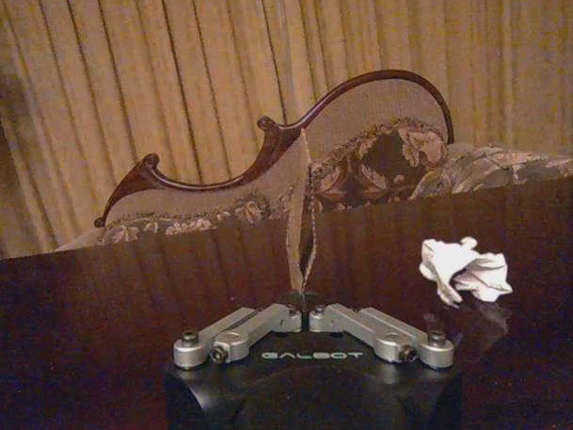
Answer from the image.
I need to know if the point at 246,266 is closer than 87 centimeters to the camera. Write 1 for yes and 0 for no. 1
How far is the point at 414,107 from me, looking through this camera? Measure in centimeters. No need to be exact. around 156 centimeters
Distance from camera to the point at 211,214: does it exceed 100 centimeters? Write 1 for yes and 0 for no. 1
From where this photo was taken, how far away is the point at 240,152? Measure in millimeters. around 2214 millimeters
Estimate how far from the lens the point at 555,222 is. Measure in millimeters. around 361 millimeters
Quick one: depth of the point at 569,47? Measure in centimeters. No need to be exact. around 201 centimeters
